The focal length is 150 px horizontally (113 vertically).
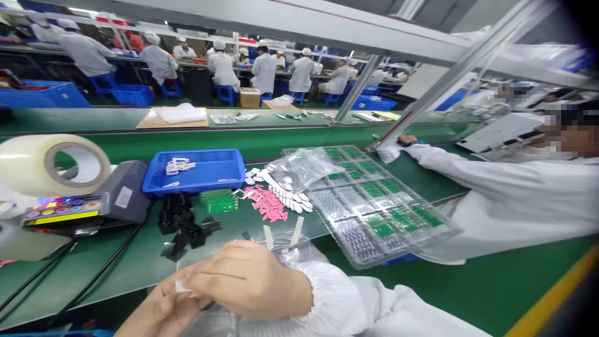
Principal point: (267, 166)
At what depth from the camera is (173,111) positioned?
0.853 metres

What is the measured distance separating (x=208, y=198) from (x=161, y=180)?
16.7 centimetres

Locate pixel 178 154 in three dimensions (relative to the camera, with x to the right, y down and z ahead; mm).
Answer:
(-292, -52, 478)

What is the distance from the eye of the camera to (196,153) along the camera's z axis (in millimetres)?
498

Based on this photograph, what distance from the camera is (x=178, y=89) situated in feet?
9.872

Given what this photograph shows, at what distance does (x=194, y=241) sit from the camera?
1.055 feet

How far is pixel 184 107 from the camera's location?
3.061 feet

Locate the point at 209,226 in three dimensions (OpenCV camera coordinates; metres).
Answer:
(-0.138, 0.194, 0.351)

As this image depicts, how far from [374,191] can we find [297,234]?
36.5cm

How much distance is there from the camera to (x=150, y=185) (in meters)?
0.377

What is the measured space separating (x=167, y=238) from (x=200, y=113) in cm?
87.9

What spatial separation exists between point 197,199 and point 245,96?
10.966 feet

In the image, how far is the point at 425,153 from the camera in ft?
2.314

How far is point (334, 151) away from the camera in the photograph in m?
0.683

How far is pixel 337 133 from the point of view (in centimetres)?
103.7

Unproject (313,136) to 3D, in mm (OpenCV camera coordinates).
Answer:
(322, -272, 1006)
